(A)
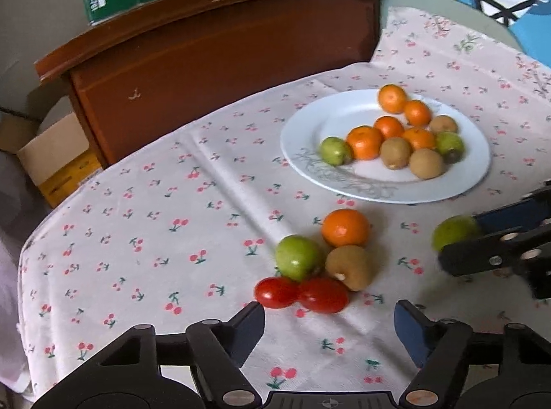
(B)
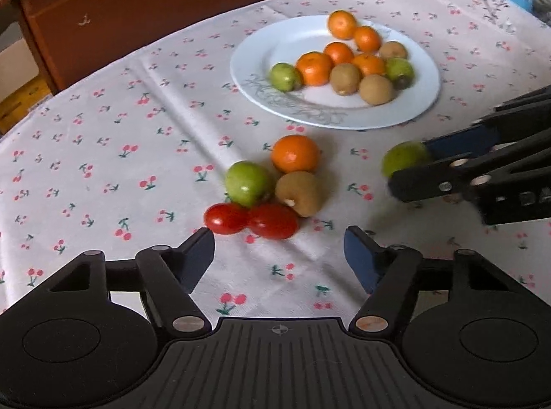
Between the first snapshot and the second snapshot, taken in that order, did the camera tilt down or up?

down

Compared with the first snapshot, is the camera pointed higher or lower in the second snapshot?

lower

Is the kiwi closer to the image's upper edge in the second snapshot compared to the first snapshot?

yes

